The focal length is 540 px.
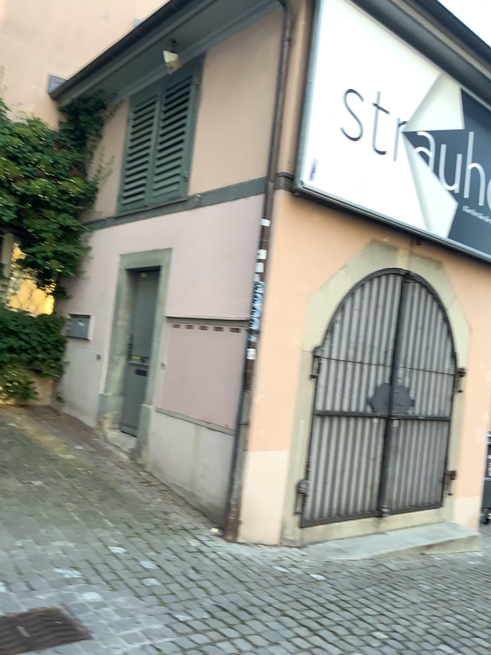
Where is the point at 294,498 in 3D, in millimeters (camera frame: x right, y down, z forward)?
(452, 1628, 4965)

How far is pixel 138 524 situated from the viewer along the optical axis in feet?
13.6

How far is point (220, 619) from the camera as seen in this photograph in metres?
2.94

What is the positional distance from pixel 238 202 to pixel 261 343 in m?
1.27

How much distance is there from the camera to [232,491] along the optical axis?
443cm

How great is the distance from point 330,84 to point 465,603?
421 cm

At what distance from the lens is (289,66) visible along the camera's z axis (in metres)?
4.57

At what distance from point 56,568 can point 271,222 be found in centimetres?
296

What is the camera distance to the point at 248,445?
446 cm

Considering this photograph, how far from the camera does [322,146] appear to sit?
15.1 ft

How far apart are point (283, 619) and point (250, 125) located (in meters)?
3.93

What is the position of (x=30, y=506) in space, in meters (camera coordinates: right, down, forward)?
(-1.57, 1.36, 3.99)

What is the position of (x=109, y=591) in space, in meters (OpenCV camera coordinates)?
(-0.75, 1.51, 3.04)

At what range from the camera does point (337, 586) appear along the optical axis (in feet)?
12.7

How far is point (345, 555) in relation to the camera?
15.2ft

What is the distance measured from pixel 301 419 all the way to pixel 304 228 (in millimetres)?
1732

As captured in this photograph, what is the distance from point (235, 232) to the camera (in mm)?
4754
